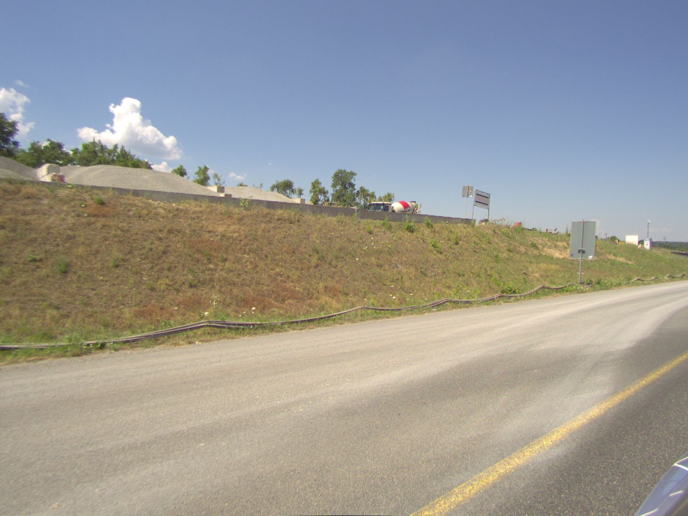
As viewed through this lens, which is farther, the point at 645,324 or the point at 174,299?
the point at 174,299

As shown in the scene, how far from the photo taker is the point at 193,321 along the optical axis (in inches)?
399

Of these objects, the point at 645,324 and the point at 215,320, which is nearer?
the point at 215,320

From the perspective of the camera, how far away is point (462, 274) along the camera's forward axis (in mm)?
20110

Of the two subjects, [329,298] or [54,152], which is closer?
[329,298]

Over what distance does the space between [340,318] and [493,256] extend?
1628cm

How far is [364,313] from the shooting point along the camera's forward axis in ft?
36.7

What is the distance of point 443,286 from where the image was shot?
18127 mm

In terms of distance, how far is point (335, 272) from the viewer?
15404mm

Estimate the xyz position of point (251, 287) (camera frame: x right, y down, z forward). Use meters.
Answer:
(-2.72, 0.85, 12.60)

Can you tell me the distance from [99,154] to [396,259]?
67070mm

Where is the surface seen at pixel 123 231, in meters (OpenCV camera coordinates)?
(-6.50, -0.76, 12.57)

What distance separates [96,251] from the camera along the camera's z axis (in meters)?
11.4

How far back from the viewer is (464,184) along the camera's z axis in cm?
2987

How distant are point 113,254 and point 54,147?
81630 millimetres

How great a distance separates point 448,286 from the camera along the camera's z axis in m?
18.2

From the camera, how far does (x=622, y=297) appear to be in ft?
52.3

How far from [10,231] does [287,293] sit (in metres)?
7.26

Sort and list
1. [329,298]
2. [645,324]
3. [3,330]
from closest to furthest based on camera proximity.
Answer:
[3,330], [645,324], [329,298]

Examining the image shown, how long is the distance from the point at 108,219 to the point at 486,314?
11.1 metres

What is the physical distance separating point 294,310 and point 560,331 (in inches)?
267

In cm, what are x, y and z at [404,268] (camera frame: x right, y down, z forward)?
(261, 43, 1837)

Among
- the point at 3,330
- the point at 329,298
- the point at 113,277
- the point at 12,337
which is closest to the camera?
the point at 12,337
